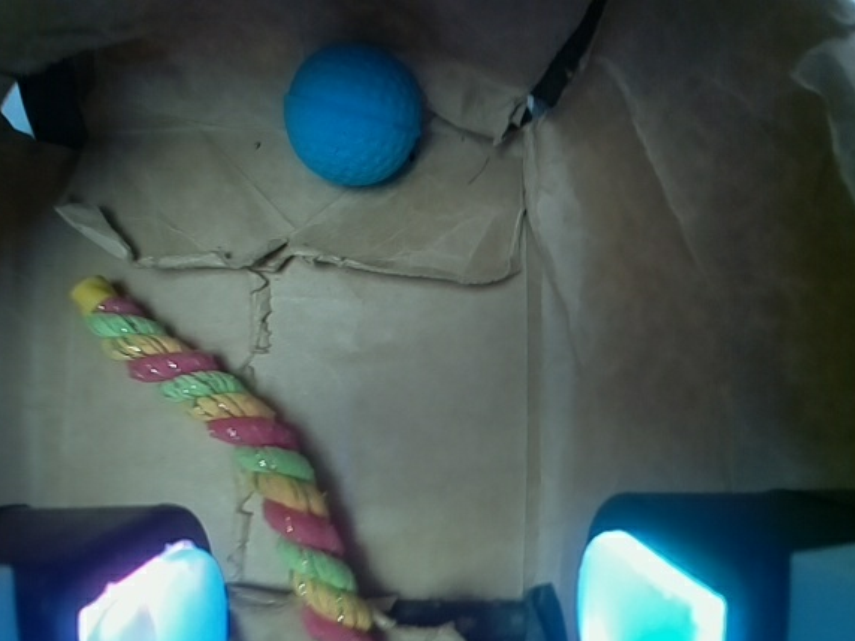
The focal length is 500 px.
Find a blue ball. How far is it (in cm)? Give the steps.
Position in the image: (353, 115)
Opposite edges: (291, 83), (416, 146)
Span in pixels = √((416 − 291)² + (146 − 83)²) = 140 px
Real span ≈ 4.0 cm
Depth = focal length × real span ÷ span in pixels = 500 × 4.0 ÷ 140 = 14.3 cm
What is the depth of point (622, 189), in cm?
12.5
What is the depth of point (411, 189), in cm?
16.0
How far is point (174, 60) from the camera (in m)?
0.151
